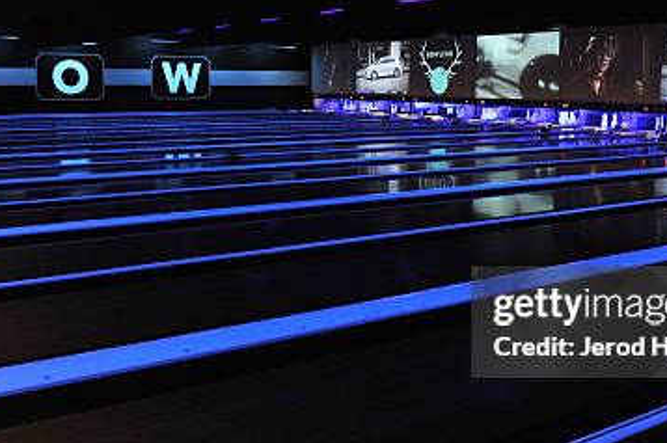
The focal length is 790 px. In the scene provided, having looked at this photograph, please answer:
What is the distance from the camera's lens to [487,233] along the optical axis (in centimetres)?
466

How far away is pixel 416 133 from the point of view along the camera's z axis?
10.8 m

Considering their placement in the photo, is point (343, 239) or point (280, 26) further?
point (280, 26)

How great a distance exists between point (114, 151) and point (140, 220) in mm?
3950

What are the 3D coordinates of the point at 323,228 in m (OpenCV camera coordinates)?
(-0.06, 0.04, 4.79)

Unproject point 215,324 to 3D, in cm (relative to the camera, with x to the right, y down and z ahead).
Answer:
(-45, 39, 304)

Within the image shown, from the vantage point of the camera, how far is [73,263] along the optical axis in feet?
13.0

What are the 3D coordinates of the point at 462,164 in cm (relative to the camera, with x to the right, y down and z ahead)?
(125, -55, 757)

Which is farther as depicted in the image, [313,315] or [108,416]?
[313,315]

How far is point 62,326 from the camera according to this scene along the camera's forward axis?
3.05 m

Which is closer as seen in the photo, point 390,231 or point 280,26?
point 390,231

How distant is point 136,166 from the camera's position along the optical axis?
24.3 ft

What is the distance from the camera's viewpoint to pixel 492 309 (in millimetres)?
3126

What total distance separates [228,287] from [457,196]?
263 cm

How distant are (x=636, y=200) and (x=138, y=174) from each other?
13.2 feet

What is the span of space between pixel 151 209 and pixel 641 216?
321 centimetres

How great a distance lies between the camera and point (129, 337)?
2.89 meters

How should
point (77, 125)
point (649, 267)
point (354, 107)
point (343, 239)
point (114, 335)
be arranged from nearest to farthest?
point (114, 335) < point (649, 267) < point (343, 239) < point (77, 125) < point (354, 107)

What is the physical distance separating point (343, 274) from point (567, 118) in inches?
353

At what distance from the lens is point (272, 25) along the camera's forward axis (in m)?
11.2

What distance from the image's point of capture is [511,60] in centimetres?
1251

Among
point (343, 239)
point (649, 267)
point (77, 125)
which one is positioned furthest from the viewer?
point (77, 125)

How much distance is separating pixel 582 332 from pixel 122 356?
1619 mm
